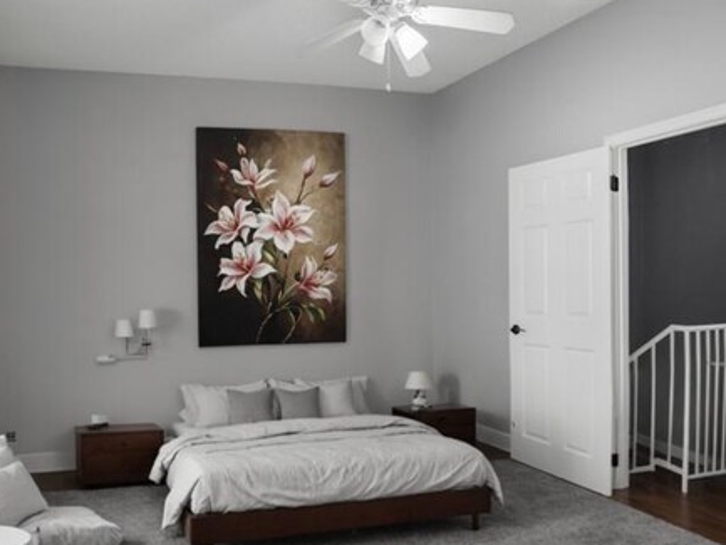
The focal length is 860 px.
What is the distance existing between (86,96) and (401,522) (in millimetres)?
3967

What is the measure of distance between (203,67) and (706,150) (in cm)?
372

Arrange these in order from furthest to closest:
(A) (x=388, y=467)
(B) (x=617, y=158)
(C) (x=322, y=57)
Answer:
(C) (x=322, y=57), (B) (x=617, y=158), (A) (x=388, y=467)

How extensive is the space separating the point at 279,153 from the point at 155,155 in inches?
36.3

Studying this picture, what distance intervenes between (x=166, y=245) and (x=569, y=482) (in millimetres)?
3384

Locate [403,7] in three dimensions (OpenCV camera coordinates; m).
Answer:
(0.19, -1.22, 3.98)

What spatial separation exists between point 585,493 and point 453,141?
307cm

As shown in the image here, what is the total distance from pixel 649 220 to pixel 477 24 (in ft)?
11.0

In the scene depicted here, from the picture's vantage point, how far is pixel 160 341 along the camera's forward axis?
21.4 ft

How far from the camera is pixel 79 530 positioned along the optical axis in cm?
394

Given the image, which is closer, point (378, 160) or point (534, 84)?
point (534, 84)

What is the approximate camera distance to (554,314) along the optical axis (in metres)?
5.46

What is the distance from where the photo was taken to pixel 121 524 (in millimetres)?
4676

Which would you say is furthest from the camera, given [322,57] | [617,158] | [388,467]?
[322,57]

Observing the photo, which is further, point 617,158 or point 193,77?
point 193,77

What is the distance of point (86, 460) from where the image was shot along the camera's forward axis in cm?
561

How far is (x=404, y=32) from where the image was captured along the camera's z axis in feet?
13.5

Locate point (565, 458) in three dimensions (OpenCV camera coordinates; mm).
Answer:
(1275, 1170, 5329)

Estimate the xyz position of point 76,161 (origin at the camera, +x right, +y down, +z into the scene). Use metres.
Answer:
(-2.07, -0.80, 6.39)

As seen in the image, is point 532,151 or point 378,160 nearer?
point 532,151

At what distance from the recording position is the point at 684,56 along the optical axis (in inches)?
173

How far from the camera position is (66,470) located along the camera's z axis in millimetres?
6212

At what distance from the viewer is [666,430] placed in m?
6.49
